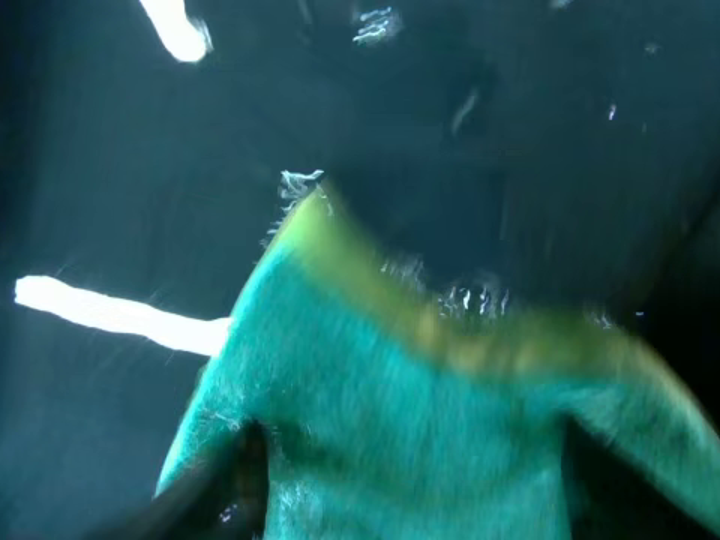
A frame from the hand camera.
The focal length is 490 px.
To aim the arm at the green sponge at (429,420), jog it 4 mm right and 4 mm up.
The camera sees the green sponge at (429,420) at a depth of 95 mm.
